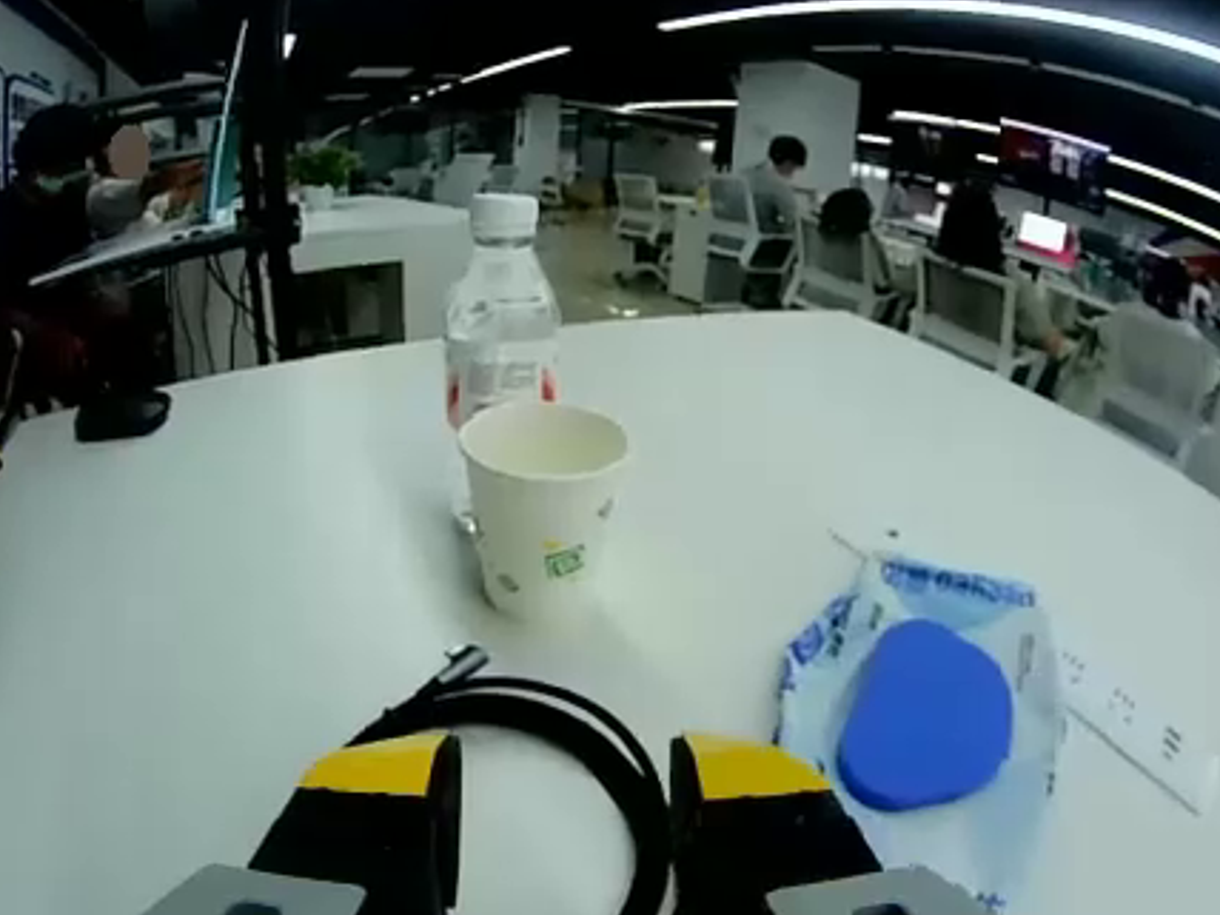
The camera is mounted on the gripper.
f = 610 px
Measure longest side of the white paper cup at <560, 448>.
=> 9.8 centimeters
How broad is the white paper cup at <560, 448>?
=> 5.9 centimeters
